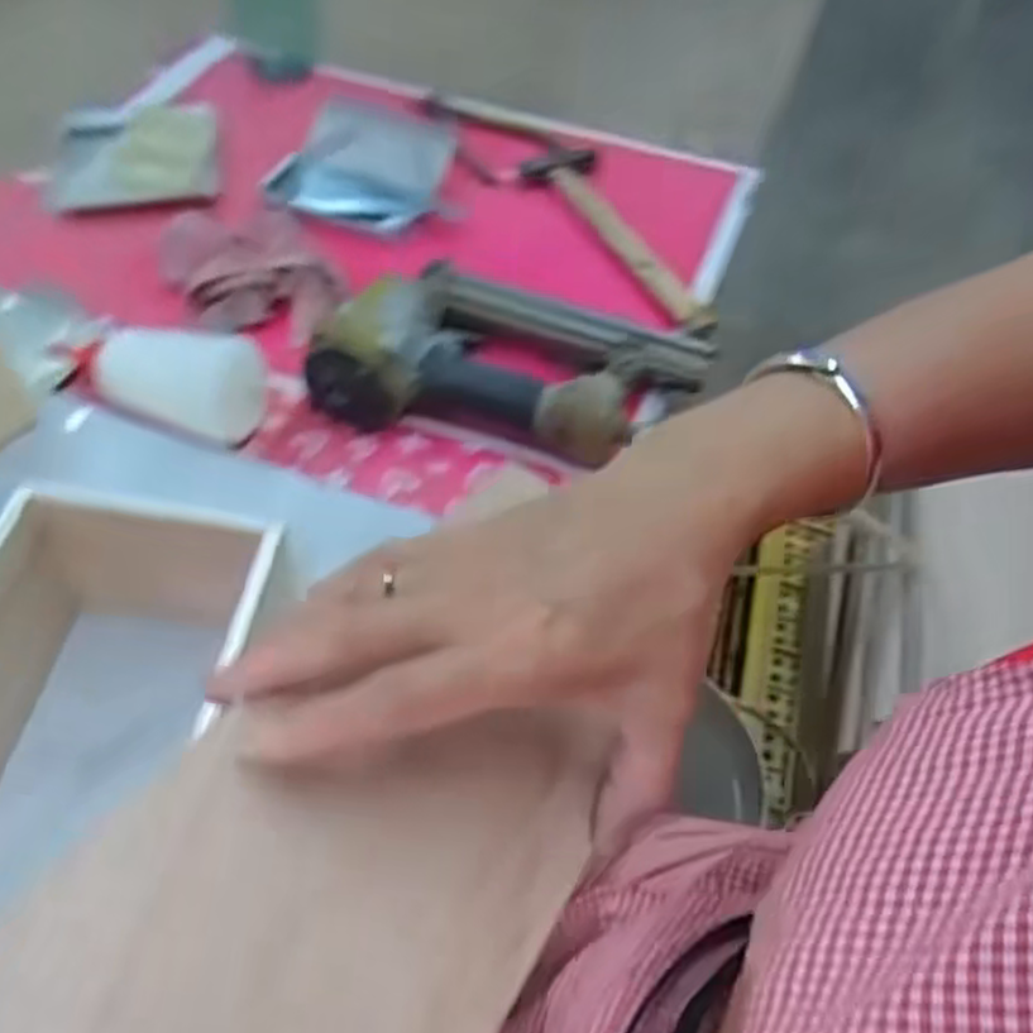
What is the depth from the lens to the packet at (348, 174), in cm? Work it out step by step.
Edge pixels: (279, 164), (434, 208)
Physical span across the line of sight: about 13.3 cm
Span in the image = sqrt((434 - 279)^2 + (208 - 164)^2) = 161 px
Focal length: about 940 px
Distance = focal length * physical span / span in the image = 940 * 13.3 / 161 = 77.7 cm
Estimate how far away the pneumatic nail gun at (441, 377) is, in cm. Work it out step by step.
Edge pixels: (319, 328), (702, 390)
Physical span across the line of sight: about 25.3 cm
Span in the image = sqrt((702 - 319)^2 + (390 - 328)^2) = 388 px
Distance = focal length * physical span / span in the image = 940 * 25.3 / 388 = 61.3 cm
